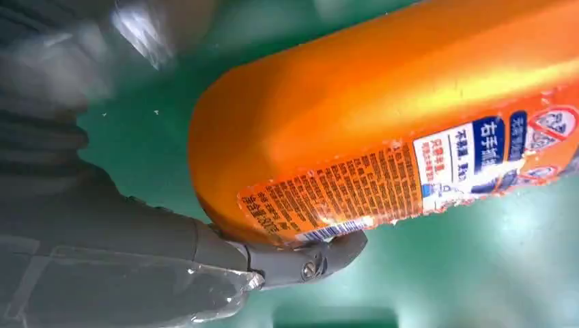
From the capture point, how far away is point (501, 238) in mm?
274

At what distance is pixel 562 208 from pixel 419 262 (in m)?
0.137

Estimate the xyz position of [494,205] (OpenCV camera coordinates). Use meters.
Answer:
(0.162, 0.031, 0.232)

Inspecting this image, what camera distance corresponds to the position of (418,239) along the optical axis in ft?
0.917

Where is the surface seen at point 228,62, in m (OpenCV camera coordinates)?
(-0.030, -0.050, 0.141)

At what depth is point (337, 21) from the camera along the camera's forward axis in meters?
0.126

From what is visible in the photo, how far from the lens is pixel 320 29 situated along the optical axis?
0.421ft

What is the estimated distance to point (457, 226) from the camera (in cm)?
26.0

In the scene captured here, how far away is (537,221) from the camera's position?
0.250 metres

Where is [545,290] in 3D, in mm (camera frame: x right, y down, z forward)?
(333, 161, 380)

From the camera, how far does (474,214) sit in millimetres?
243

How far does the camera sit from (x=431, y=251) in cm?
29.8

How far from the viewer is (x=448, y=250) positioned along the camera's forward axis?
0.975ft
